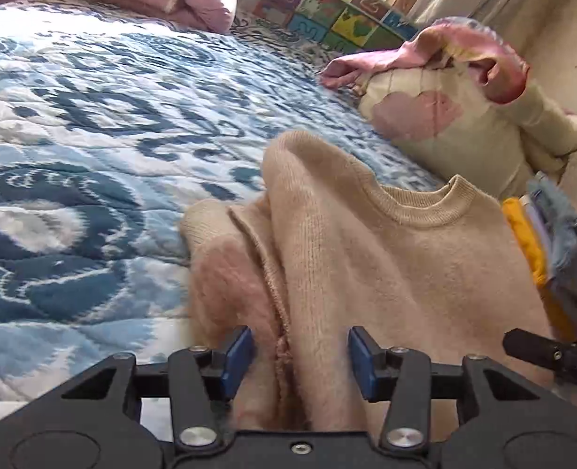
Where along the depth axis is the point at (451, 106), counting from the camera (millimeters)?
722 mm
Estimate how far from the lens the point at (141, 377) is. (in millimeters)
88 mm
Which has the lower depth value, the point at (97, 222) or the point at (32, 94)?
the point at (97, 222)
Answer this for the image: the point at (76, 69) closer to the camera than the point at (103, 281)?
no
